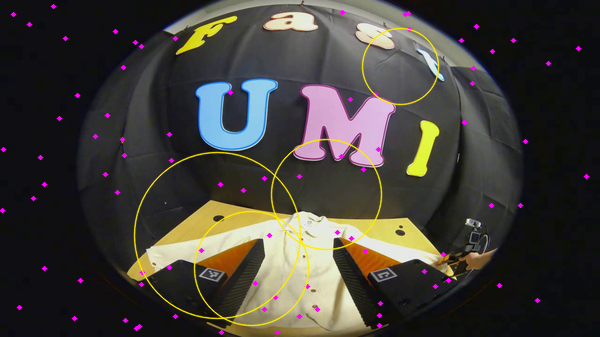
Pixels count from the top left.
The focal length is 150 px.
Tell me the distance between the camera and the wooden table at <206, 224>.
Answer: 19.6 inches, roughly.
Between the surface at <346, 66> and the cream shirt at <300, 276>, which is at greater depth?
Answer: The surface at <346, 66> is further away.
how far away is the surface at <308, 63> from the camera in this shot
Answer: I'd estimate 15.8 inches.
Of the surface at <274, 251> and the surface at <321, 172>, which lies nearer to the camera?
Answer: The closer one is the surface at <274, 251>.
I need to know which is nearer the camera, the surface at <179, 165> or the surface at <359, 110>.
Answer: The surface at <359, 110> is nearer.
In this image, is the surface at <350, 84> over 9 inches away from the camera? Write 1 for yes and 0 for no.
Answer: 1
